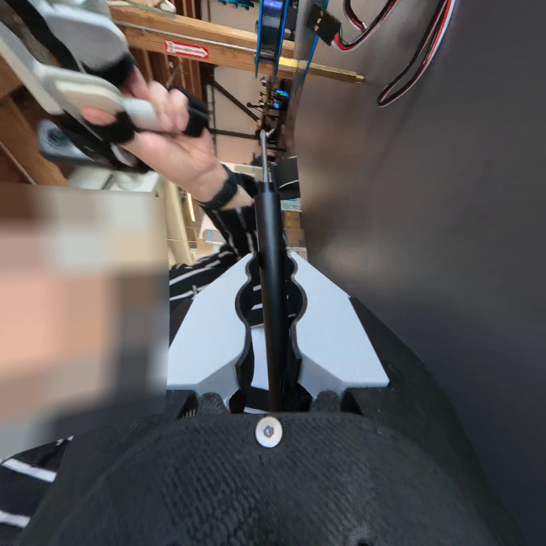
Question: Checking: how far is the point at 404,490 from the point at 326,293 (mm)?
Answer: Approximately 63 mm.

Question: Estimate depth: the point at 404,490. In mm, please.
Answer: Approximately 42 mm.

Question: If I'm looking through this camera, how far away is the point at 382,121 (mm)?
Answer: Approximately 131 mm.

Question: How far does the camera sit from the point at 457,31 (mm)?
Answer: Approximately 86 mm.

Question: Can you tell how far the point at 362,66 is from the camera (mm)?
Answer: Approximately 160 mm.

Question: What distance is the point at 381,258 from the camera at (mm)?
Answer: Approximately 121 mm.

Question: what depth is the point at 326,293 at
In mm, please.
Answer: Approximately 97 mm.

